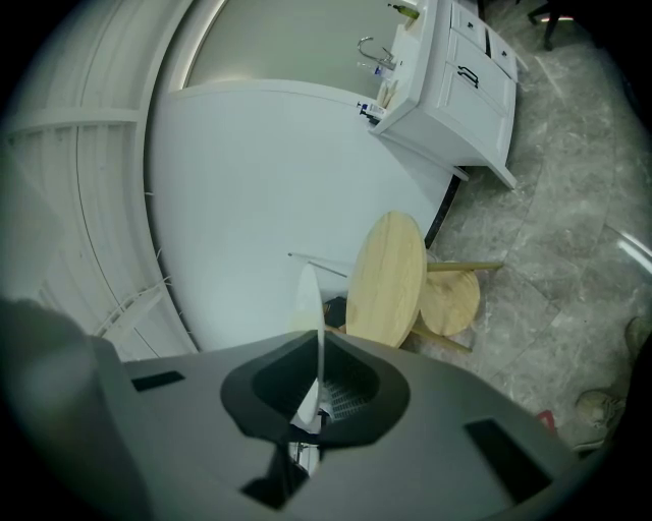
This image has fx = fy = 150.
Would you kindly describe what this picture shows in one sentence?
A fisheye view from a gripper shows a room with a white vanity and faucet, a mirror, round light-wood furniture, a pale wall and a grey marble-look floor.
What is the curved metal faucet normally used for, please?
Dispensing water
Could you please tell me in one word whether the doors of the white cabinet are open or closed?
Closed
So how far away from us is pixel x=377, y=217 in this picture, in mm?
around 1051 millimeters
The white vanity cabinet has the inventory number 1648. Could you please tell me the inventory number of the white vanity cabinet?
1648
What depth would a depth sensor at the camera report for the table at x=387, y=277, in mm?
around 468 millimeters
